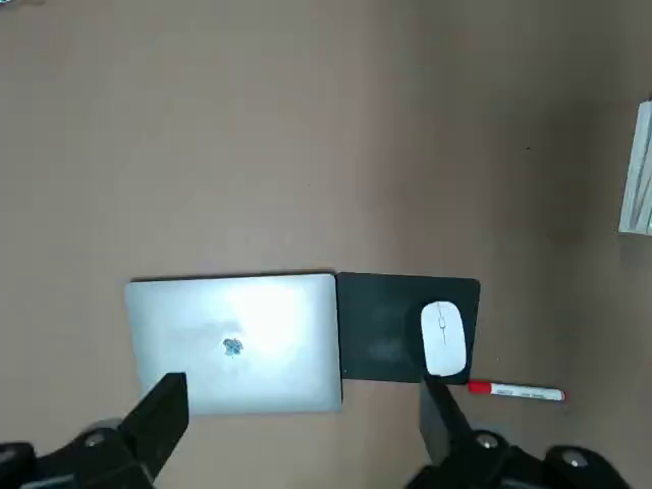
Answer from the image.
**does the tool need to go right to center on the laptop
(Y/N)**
N.

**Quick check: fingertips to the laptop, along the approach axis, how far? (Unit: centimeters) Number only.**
40.3

